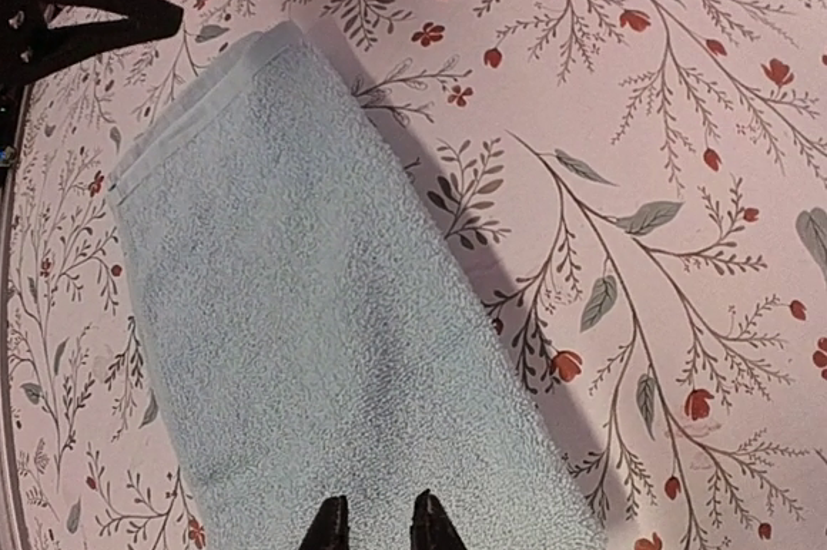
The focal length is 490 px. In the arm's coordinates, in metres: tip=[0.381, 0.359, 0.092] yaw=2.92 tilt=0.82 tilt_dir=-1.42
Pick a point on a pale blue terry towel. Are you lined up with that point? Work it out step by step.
Pale blue terry towel: pixel (328, 361)
Going straight down, the gripper lands at: (456, 471)
Offset right in the image ≈ -0.050 m
Offset up in the image ≈ 0.044 m
Image right, in the arm's axes = (cos(yaw), sin(yaw)) = (cos(2.92), sin(2.92)) = (-0.976, 0.220)
Image up, in the arm's axes = (-sin(yaw), cos(yaw)) = (-0.220, -0.976)
Move = offset right · image right + offset up · image up = -0.050 · (-0.976, 0.220) + 0.044 · (-0.220, -0.976) = (0.039, -0.054) m
Target = tip + move = (0.381, 0.359) + (0.039, -0.054) = (0.420, 0.305) m
Distance to move = √(0.039² + (-0.054)²) = 0.067 m
Lined up (within 0.02 m)? 0.067 ≥ 0.02, so no
